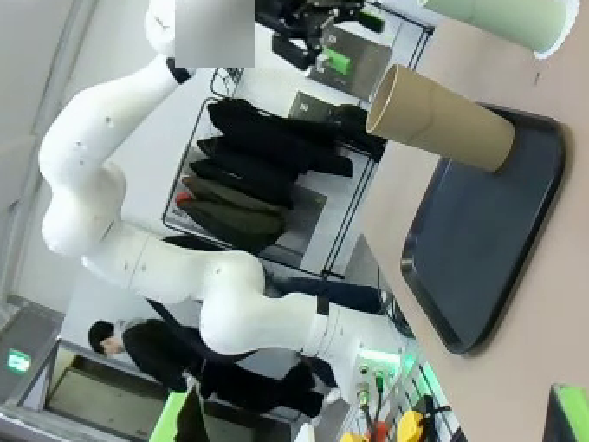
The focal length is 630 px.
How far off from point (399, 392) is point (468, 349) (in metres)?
0.506

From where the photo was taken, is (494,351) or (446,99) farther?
(446,99)

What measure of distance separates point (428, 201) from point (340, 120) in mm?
3453

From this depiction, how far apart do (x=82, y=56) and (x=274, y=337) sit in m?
3.911

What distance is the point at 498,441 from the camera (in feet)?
1.644

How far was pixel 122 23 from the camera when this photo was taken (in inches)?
172.16

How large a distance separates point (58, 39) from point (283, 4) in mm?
3741

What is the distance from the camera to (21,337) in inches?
184.39

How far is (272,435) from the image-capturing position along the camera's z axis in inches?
201.39

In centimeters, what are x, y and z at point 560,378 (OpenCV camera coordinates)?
(20.5, 12.4, 44.7)

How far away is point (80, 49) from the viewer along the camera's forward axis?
442.0cm

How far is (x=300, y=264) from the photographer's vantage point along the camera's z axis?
4.665 meters

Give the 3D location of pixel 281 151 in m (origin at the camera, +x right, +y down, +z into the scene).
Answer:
(-0.091, -0.466, 4.216)

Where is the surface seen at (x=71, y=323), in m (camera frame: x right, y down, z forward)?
(-1.689, 0.761, 4.508)

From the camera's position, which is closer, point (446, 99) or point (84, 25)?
point (446, 99)

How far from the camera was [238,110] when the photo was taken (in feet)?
13.776

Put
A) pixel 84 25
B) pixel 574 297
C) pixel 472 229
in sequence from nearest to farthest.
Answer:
pixel 574 297, pixel 472 229, pixel 84 25

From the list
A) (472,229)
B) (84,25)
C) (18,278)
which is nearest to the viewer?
(472,229)

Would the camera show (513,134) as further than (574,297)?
Yes

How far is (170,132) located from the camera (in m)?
4.522

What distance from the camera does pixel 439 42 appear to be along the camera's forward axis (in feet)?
3.767

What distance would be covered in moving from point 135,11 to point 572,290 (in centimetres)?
442.2

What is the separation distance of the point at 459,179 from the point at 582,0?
28.5 cm
